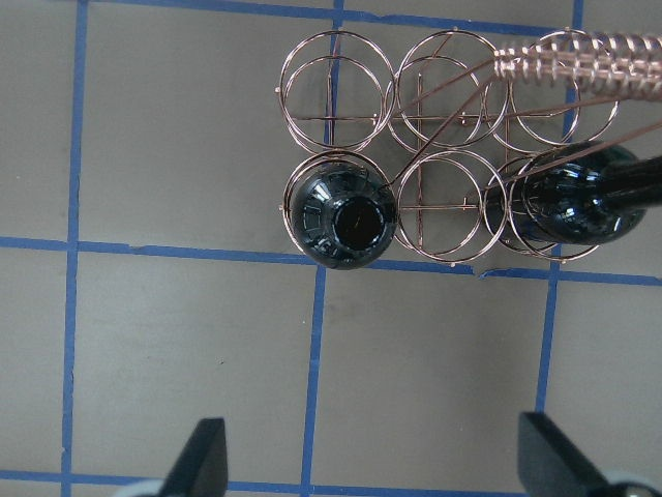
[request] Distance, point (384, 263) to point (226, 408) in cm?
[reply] ~21.8 centimetres.
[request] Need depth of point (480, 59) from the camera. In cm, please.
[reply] ~46.9 centimetres.
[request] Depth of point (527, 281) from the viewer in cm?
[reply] ~48.7 centimetres.
